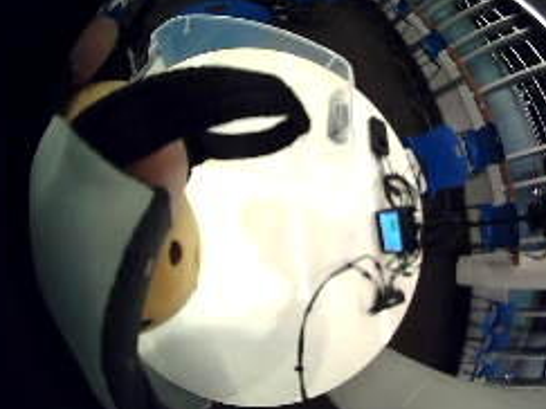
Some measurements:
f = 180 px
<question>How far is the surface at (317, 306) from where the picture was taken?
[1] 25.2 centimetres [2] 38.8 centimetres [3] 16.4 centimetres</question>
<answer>2</answer>
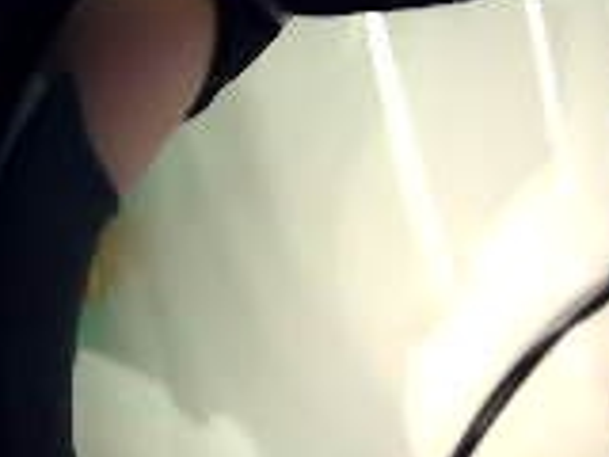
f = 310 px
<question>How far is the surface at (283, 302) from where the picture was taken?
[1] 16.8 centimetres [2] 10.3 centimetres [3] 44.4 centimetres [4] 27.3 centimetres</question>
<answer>2</answer>
